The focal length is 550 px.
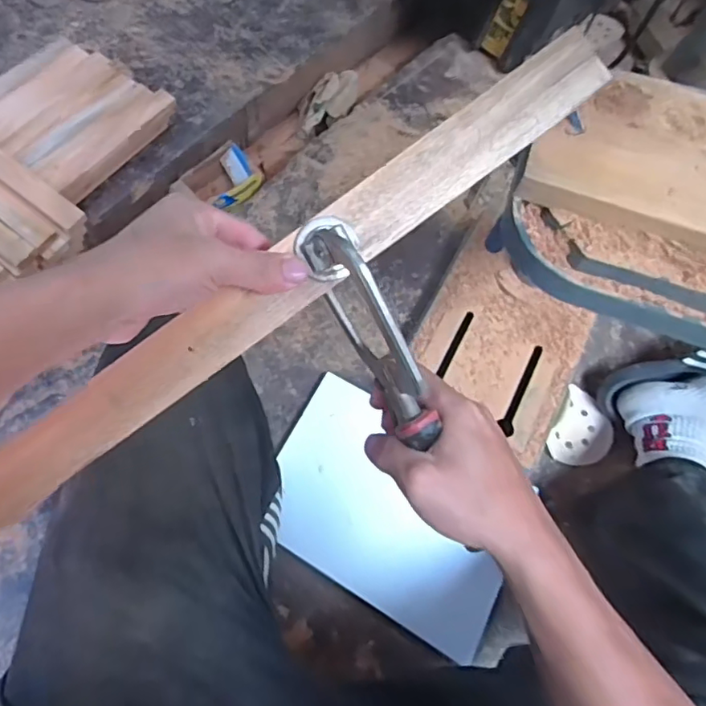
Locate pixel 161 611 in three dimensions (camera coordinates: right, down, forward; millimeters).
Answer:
(-142, 185, 388)

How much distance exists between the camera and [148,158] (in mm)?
1038

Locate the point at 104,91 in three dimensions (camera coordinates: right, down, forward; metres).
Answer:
(-0.497, -0.520, 0.968)

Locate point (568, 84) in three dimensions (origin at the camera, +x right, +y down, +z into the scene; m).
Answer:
(0.123, -0.163, 0.347)

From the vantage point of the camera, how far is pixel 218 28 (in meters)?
1.189

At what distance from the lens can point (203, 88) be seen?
3.652ft

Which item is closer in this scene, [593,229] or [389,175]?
[389,175]

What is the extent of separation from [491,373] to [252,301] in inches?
25.74

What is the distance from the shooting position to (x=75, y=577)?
382 millimetres

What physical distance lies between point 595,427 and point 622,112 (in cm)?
56.9

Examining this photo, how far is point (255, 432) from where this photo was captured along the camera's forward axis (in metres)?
0.457

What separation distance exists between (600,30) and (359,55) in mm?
545

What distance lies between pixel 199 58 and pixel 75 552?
1136mm

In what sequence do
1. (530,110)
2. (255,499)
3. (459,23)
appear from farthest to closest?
(459,23)
(255,499)
(530,110)

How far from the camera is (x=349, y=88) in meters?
1.276

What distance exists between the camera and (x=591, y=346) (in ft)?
3.423

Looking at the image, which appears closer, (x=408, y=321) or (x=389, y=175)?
(x=389, y=175)

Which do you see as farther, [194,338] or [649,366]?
[649,366]

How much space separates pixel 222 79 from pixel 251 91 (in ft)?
0.271

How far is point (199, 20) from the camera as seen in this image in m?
1.190

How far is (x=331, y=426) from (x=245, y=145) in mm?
742

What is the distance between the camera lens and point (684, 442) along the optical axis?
0.861 metres

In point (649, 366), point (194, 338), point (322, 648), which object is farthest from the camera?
point (649, 366)
